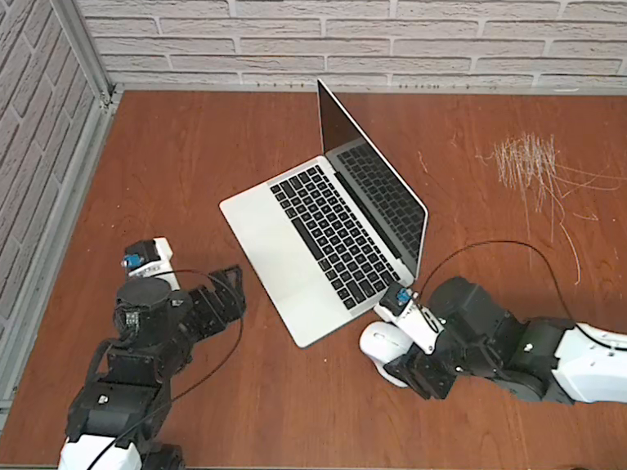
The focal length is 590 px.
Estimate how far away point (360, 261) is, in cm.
97.7
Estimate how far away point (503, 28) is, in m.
1.156
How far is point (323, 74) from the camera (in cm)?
124.2
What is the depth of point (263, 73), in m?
1.244
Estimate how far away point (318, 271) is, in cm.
96.1
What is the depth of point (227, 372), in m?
0.873
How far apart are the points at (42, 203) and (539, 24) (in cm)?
97.7
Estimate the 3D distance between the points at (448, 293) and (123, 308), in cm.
35.5
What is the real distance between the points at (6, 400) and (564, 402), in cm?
77.9
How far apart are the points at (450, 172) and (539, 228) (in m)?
0.189
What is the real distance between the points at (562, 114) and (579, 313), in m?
0.430
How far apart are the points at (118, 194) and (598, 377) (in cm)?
84.4
